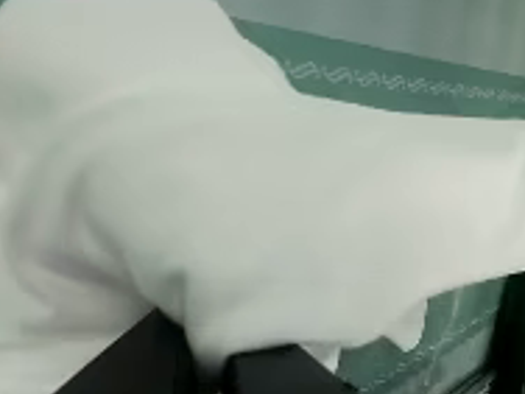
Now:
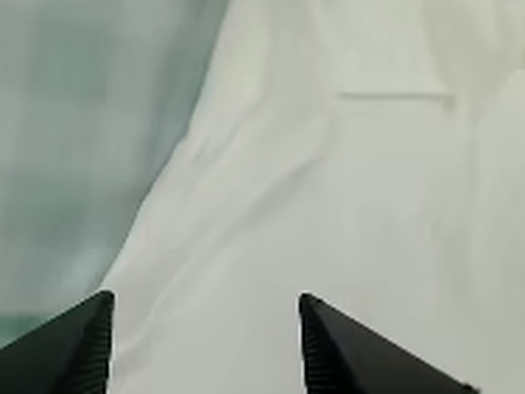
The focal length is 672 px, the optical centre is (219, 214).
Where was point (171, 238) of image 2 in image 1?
out of view
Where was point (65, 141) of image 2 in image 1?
out of view
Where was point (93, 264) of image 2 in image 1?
out of view
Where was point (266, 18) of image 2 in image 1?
out of view
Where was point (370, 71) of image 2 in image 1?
out of view
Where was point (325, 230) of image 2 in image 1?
out of view
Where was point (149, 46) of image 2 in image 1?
out of view
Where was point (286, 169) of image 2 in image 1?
out of view
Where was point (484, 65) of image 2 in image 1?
out of view
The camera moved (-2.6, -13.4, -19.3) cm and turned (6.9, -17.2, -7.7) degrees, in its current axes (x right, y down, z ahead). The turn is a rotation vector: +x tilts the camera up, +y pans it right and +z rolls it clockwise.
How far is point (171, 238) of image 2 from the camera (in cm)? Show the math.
In image 1: out of view, so can't triangulate
Depth by eye ≈ 36.5 cm
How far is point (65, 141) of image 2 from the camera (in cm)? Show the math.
In image 1: out of view, so can't triangulate
Depth by eye ≈ 32.2 cm
